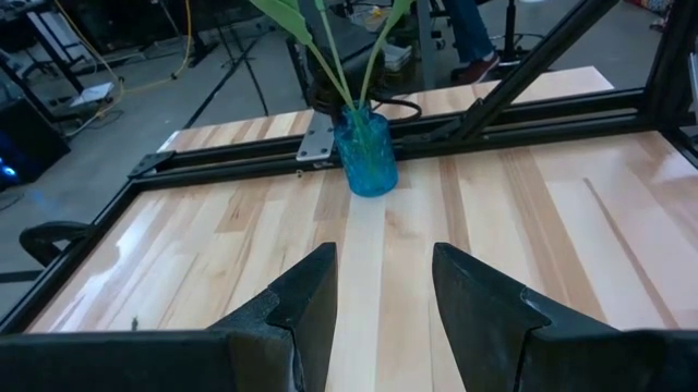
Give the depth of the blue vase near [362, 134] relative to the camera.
The blue vase near [362, 134] appears at a camera distance of 40 centimeters.
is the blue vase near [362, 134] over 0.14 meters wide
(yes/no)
no
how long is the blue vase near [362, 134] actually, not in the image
The true length of the blue vase near [362, 134], not its pixel size, is 10 centimeters.
